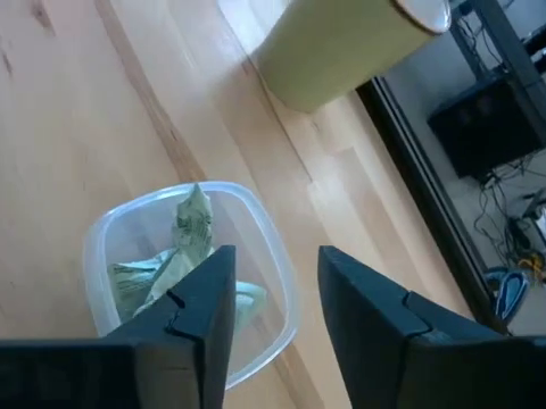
The distance between the lens and the surface at (534, 102) is 223 centimeters.
The distance from the surface at (345, 357) to the surface at (534, 102) is 270 centimeters.
Of the surface at (498, 181) and the surface at (180, 199), the one nearer the lens is the surface at (180, 199).
In the real scene, the surface at (465, 290) and the surface at (536, 330) are separated by 257 centimeters, point to point.
Measured point to point, the surface at (519, 230) and the surface at (180, 199) are 314 centimeters apart.
